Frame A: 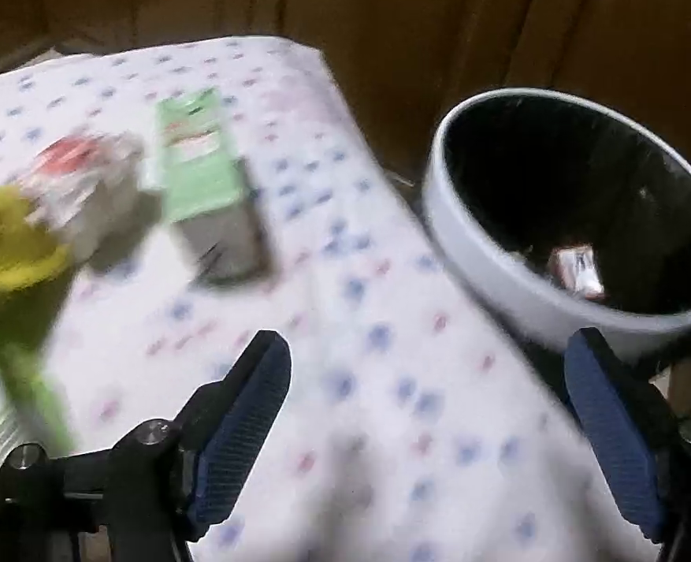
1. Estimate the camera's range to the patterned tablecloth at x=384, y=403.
around 19.2cm
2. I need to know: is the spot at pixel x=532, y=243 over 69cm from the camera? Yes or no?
no
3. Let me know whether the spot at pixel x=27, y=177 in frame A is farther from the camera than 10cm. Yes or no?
yes
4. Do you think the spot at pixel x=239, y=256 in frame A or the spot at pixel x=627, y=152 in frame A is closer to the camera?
the spot at pixel x=239, y=256 in frame A
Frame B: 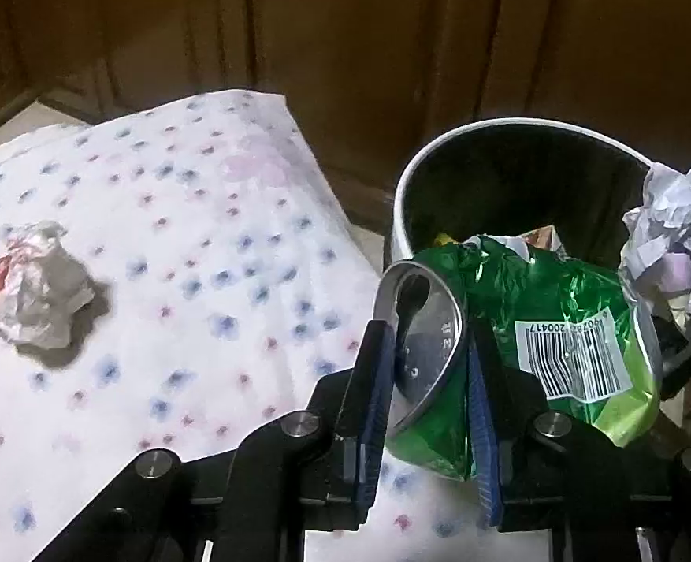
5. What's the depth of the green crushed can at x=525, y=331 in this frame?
around 12.7cm
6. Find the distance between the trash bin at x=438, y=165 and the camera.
around 29.5cm
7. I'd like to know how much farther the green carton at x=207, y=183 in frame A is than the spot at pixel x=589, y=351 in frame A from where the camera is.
around 9.6cm
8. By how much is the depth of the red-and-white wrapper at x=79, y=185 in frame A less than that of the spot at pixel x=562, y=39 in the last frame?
31.3cm
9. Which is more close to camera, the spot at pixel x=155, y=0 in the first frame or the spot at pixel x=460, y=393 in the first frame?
the spot at pixel x=460, y=393 in the first frame
